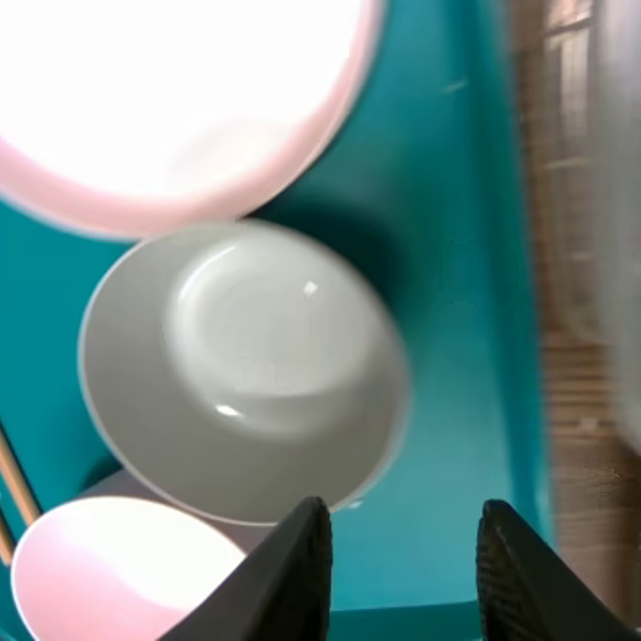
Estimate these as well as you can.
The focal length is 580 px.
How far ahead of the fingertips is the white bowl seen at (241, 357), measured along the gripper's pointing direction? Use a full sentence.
Counting only the direction the gripper points, the white bowl seen at (241, 357) is ahead of the jaw tips by 14.7 cm.

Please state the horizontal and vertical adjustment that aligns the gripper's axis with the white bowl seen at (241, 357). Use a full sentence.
In the gripper frame, pointing the fingers straight at the white bowl seen at (241, 357) calls for a shift of 7.0 cm to the left and 4.7 cm down.

